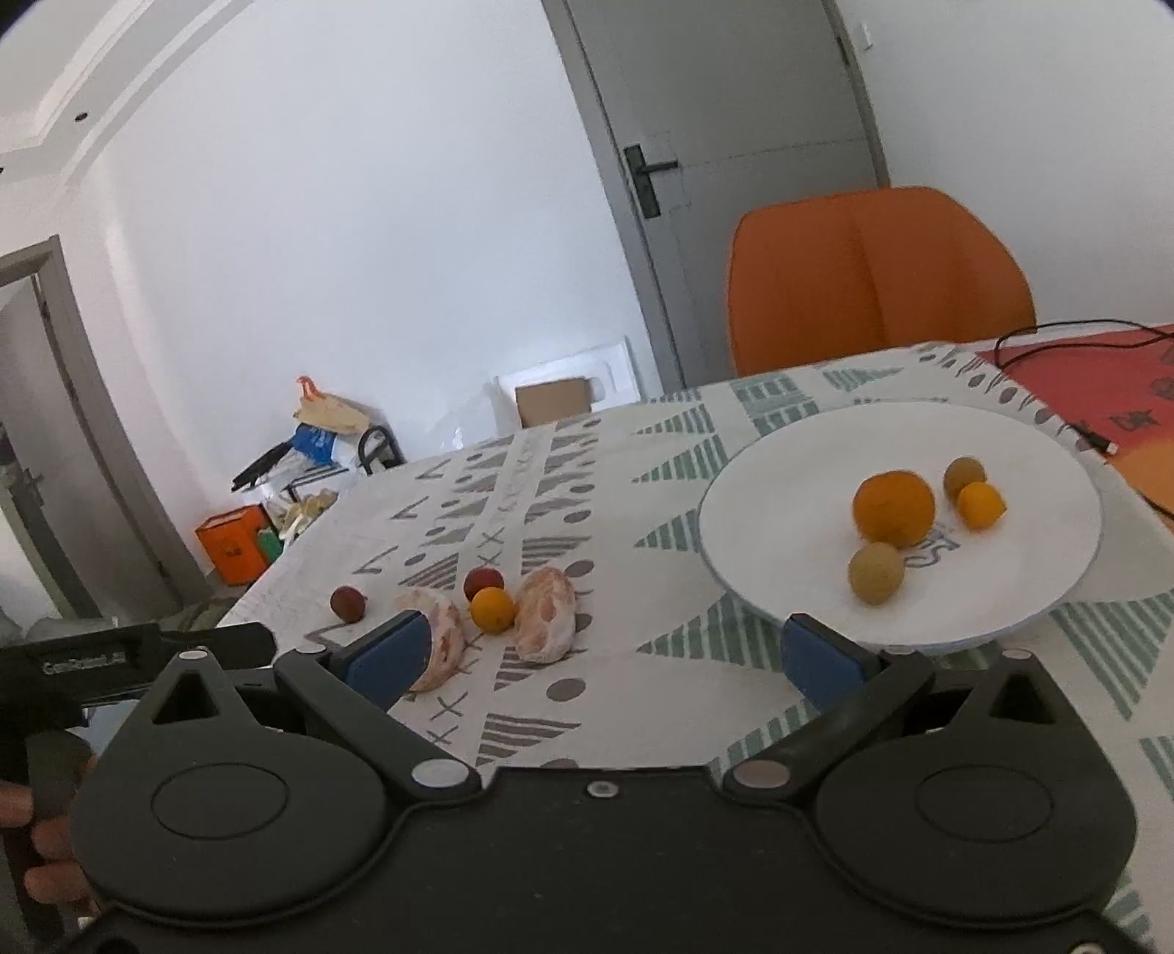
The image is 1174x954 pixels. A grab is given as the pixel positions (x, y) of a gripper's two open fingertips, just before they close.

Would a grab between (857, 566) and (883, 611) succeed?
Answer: Yes

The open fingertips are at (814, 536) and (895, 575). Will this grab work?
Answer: No

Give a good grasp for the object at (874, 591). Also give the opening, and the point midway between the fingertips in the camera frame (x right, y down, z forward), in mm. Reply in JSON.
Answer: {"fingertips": [[831, 567], [924, 608]], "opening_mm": 54, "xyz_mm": [123, 45, 223]}

